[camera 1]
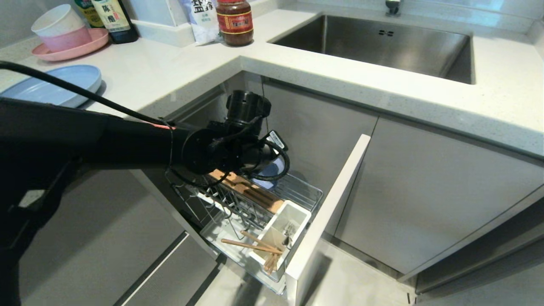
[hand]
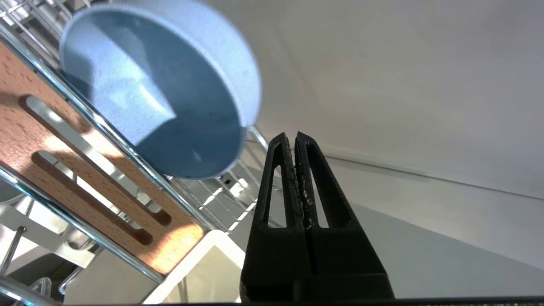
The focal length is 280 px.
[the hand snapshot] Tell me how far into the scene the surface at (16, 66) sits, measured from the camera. 13.7 cm
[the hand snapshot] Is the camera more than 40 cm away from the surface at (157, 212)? no
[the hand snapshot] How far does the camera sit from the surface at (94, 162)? 16.2 cm
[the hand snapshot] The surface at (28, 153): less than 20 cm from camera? yes
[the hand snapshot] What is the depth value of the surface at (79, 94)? 15.4 cm
